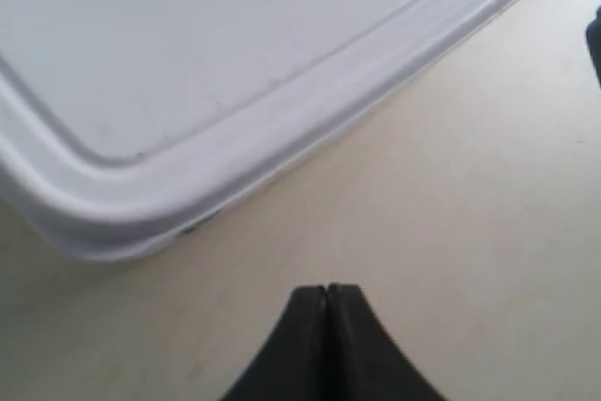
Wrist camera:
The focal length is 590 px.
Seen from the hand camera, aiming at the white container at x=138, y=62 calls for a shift up.
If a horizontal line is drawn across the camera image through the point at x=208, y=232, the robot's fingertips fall below it.
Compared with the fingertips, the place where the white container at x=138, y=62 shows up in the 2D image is higher.
